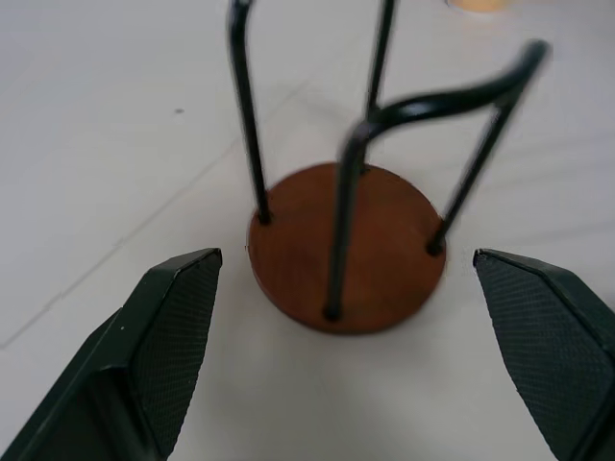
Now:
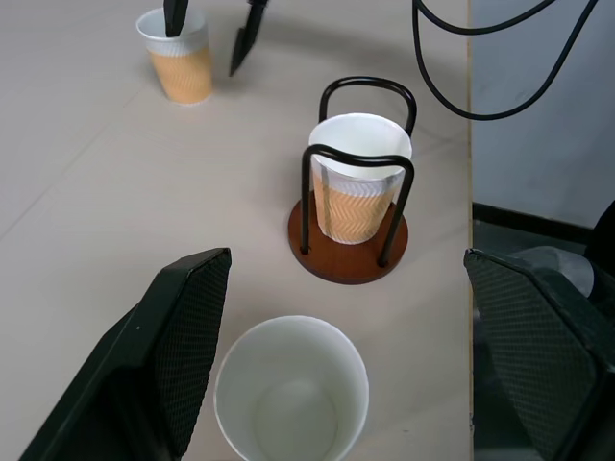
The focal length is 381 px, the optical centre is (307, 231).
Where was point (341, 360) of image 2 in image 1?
out of view
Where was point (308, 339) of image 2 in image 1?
out of view
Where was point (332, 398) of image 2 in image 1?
out of view
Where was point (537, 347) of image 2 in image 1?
on the gripper
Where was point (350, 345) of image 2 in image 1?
out of view
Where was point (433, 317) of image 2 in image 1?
out of view
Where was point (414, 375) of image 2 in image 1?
out of view
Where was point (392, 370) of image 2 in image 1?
out of view
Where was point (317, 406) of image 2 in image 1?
out of view
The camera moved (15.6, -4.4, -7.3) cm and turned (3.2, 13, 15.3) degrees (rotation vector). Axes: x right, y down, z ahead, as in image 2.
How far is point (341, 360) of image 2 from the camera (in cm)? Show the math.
Match in image 1: out of view, so can't triangulate
Estimated depth ~ 21.0 cm
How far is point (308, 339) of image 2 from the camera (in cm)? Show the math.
Match in image 1: out of view, so can't triangulate
Estimated depth ~ 21.3 cm
